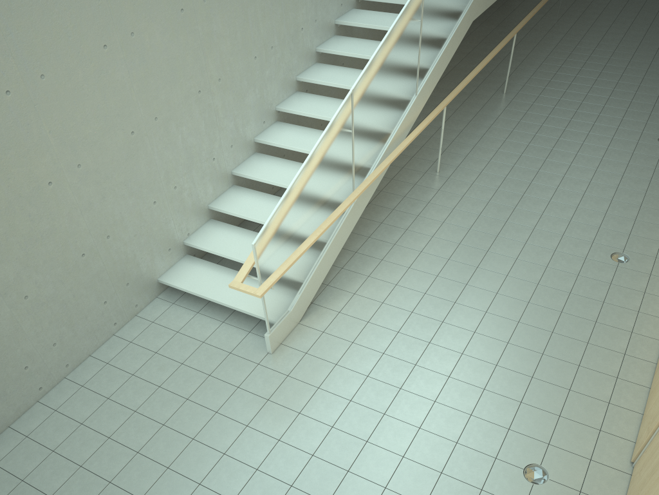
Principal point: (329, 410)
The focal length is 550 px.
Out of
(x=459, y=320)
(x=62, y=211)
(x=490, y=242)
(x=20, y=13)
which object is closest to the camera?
(x=20, y=13)

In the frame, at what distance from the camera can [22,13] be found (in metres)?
3.66

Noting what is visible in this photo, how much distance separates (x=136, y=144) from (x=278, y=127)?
82.7 inches

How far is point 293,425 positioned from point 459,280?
97.6 inches

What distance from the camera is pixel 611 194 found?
6596 mm

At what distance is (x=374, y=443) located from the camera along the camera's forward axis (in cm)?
443

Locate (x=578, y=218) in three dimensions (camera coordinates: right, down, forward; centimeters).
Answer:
(287, -222, 630)

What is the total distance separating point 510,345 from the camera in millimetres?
5071

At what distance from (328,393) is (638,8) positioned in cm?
1155

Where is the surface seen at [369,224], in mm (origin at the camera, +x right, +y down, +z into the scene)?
(473, -2194, 6432)

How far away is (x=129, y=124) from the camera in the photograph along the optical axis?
4701 millimetres

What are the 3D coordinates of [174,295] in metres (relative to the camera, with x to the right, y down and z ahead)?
(-1.63, -1.22, 5.76)

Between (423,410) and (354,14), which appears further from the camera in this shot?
(354,14)

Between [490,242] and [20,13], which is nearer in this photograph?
[20,13]

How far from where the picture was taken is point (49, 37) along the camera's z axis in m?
3.87

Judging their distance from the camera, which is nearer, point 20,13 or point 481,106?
point 20,13

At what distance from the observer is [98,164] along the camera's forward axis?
15.0 ft

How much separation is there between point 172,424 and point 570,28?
1086cm

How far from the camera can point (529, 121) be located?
791 centimetres

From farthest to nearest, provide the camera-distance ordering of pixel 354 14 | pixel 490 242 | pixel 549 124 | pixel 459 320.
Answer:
pixel 549 124 > pixel 354 14 > pixel 490 242 > pixel 459 320

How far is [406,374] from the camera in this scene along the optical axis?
489 centimetres

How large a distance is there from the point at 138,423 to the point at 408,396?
7.66 ft

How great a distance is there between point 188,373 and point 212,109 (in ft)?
8.92
